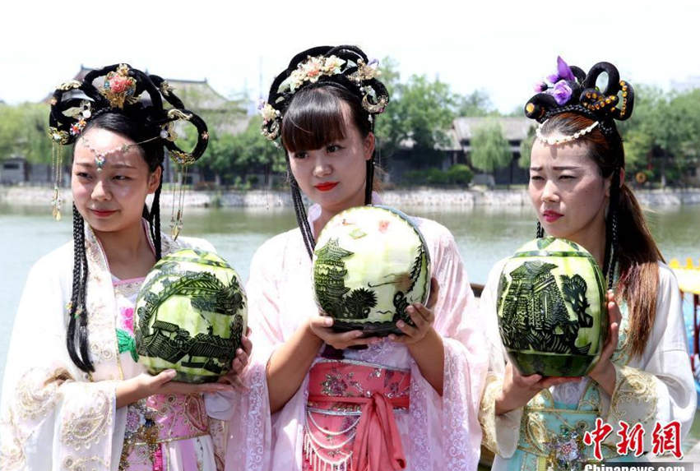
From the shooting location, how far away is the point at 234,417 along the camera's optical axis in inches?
113

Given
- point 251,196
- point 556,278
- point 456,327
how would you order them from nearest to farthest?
1. point 556,278
2. point 456,327
3. point 251,196

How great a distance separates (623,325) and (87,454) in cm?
194

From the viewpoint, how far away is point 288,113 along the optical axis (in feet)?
9.42

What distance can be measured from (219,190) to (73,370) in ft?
123

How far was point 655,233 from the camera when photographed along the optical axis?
2611 centimetres

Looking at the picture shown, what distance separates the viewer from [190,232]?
27.8m

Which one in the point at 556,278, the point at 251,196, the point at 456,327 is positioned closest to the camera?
the point at 556,278

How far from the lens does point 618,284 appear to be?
9.22 ft

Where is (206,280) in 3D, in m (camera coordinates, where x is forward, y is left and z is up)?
(2.51, 0.47, -0.15)

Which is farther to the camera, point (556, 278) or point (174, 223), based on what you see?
point (174, 223)

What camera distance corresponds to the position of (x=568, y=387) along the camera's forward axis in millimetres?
2789

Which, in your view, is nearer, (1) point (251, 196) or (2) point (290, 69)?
(2) point (290, 69)

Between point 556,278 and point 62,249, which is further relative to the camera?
point 62,249

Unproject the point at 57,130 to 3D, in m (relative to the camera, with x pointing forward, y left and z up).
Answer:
(3.10, 1.18, 0.42)

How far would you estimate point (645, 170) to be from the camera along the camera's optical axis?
44.0 m

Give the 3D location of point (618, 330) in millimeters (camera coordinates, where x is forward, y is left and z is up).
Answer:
(2659, -930, -327)

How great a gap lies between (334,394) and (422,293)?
1.85 feet

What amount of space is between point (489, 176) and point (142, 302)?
44.3 metres

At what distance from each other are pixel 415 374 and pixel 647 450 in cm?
84

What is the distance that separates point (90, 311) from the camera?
113 inches

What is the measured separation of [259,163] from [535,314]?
38.7m

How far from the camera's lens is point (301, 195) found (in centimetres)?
311
